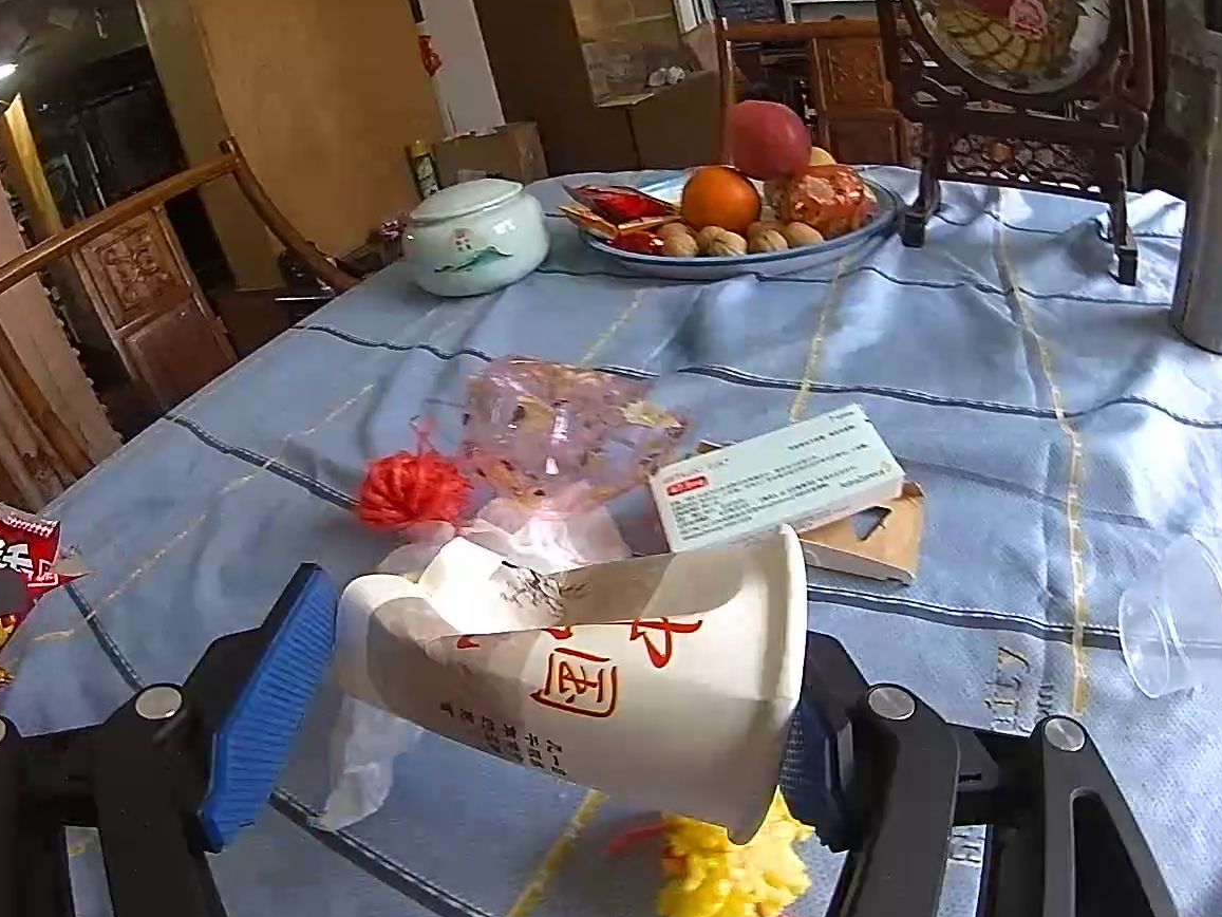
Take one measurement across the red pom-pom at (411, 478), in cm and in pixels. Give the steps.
Actual span ≈ 3.4 cm
Edge pixels: (408, 452), (418, 527)
Span in the image = √((418 - 408)² + (527 - 452)²) = 76 px
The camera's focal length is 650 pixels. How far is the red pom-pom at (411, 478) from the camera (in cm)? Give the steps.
Distance = focal length · actual span / span in the image = 650 · 3.4 / 76 = 29.1 cm
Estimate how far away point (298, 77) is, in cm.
198.1
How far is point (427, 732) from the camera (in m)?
0.221
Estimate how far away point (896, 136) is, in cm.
102.5
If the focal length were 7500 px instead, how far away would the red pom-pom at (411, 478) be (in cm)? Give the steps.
Distance = focal length · actual span / span in the image = 7500 · 3.4 / 76 = 335.5 cm
